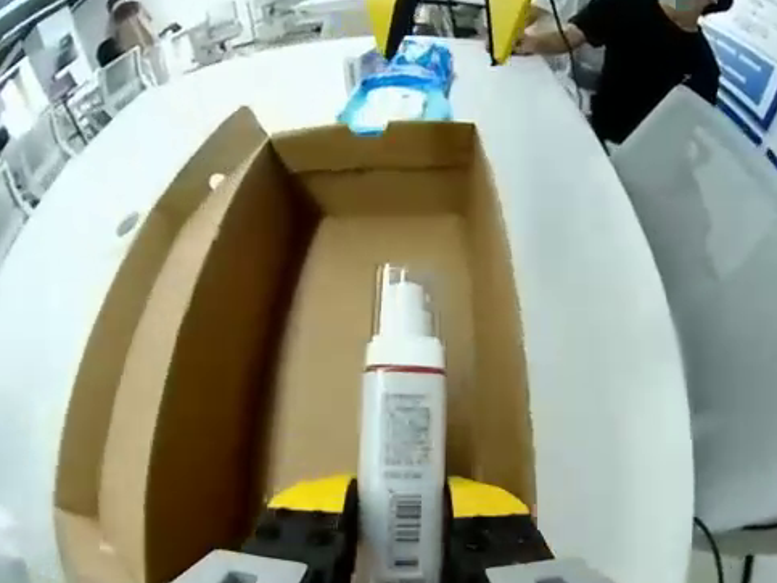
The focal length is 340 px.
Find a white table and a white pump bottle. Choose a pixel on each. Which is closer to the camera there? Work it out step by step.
White table: pixel (576, 221), depth ≈ 28.7 cm
White pump bottle: pixel (404, 430), depth ≈ 10.2 cm
Comparison: 10.2 < 28.7
Closer: white pump bottle
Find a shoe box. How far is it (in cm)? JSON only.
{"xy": [190, 382], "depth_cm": 14.7}
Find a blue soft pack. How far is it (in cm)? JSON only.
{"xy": [399, 79], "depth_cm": 36.9}
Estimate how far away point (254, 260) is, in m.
0.213
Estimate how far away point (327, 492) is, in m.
0.090
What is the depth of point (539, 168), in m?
0.328
